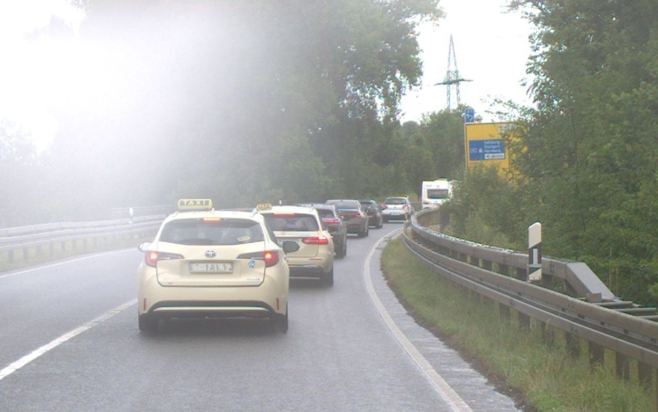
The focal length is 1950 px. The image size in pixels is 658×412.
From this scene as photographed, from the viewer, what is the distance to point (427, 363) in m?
18.6

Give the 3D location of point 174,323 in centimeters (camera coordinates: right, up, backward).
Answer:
(-175, -132, -2200)

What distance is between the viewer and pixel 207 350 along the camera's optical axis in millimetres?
19911

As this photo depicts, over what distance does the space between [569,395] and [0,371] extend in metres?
5.52

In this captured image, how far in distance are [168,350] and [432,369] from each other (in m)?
3.49

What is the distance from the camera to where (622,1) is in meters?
36.0

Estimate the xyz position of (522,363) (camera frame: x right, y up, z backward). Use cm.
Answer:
(167, -136, -1693)

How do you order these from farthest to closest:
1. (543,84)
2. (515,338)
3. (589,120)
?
(543,84) > (589,120) > (515,338)

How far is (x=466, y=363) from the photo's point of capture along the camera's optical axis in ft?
60.6

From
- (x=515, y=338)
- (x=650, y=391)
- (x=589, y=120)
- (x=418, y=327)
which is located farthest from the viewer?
(x=589, y=120)

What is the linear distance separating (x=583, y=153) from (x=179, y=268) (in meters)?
15.1

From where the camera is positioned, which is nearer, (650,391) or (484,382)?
(650,391)

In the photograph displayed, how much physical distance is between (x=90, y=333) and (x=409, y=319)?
515cm

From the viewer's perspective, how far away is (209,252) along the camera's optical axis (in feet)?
71.6

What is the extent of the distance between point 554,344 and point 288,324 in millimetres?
3757

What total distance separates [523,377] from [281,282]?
5.88 m

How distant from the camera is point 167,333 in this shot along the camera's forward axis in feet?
73.6

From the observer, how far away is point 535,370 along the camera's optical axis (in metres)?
16.6

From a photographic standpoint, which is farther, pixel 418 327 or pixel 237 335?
pixel 418 327

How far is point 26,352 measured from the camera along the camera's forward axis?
1957 cm

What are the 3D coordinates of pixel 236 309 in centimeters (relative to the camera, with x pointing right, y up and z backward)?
(-104, -115, -2174)

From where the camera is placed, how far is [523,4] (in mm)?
41573
